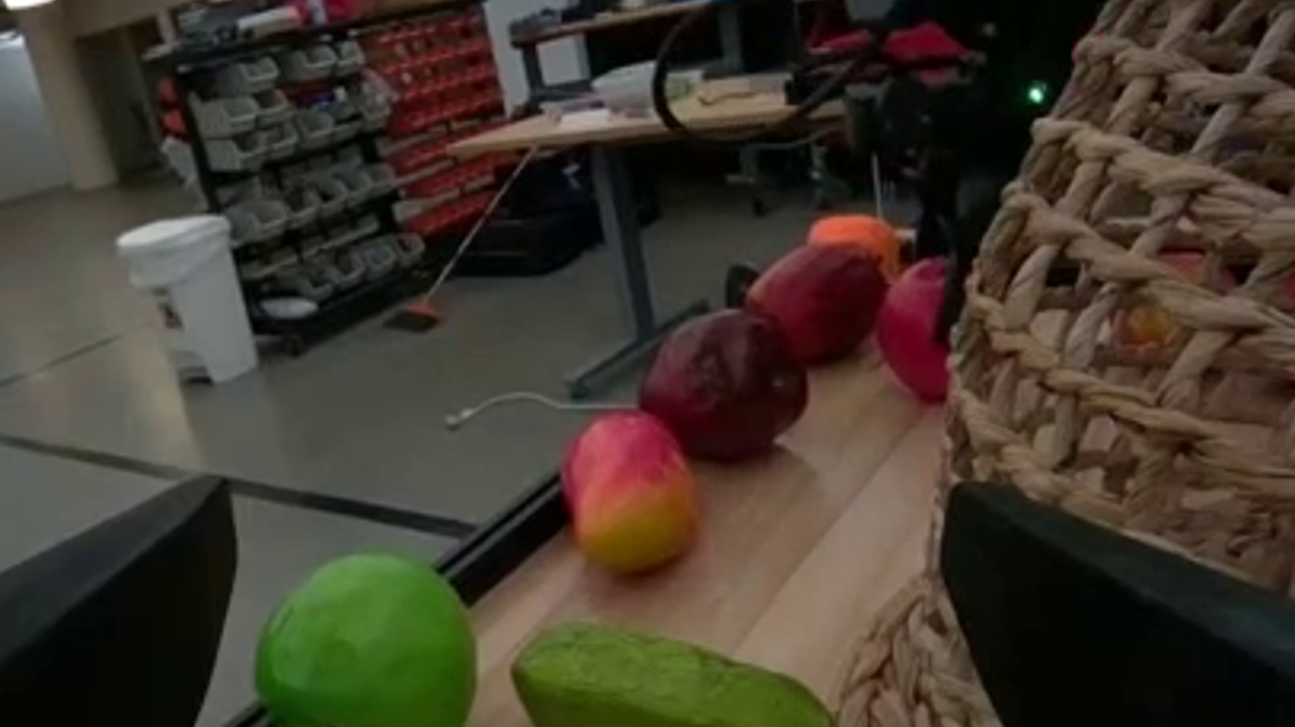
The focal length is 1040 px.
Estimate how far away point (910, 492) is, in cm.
50.9
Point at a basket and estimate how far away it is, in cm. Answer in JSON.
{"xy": [1235, 390], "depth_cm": 17.9}
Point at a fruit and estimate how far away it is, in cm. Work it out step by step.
Pixel: (365, 655)
Endpoints: (256, 668), (473, 668)
Size in pixels = 473 - 256 = 217 px
Physical size: about 8.0 cm
Depth = focal length * physical size / size in pixels = 1040 * 8.0 / 217 = 38.3 cm
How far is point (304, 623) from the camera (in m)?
0.376
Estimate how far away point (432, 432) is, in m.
2.976
